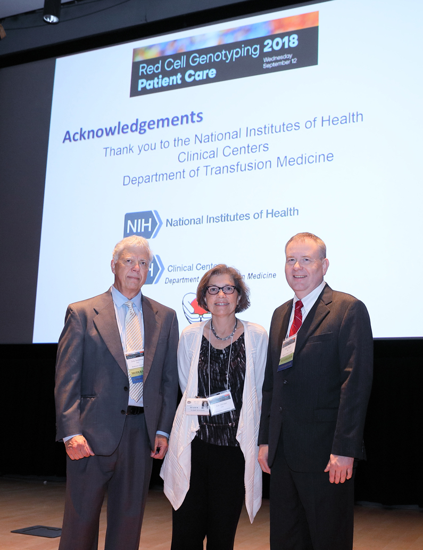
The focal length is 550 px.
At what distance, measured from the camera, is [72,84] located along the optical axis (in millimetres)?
4730

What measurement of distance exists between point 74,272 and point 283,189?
1.76m

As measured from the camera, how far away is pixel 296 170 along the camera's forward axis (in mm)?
3779

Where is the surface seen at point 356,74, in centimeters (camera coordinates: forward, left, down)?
(372, -98, -136)

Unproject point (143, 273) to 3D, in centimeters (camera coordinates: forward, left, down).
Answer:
(225, 28, -1)

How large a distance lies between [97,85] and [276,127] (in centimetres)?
168

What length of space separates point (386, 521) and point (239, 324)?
2379 mm

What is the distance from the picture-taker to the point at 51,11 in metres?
4.46

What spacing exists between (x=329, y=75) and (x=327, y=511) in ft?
9.68

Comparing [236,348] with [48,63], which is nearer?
[236,348]

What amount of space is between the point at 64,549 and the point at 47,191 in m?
3.23

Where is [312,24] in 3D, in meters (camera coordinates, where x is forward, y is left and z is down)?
(3.93, -0.72, -1.79)

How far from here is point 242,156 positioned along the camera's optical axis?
155 inches

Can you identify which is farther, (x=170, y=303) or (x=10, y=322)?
(x=10, y=322)

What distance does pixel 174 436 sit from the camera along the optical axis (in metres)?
2.17

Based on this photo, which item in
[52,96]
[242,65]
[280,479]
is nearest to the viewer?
[280,479]

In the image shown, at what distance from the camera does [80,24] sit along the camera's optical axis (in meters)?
5.71

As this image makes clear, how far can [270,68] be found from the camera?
3.99 metres

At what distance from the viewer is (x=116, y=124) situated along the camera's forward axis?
174 inches

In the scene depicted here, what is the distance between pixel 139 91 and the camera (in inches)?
174

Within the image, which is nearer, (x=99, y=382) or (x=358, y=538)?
(x=99, y=382)

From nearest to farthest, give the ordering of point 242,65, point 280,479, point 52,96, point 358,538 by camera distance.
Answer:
point 280,479, point 358,538, point 242,65, point 52,96

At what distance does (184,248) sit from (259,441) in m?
2.10
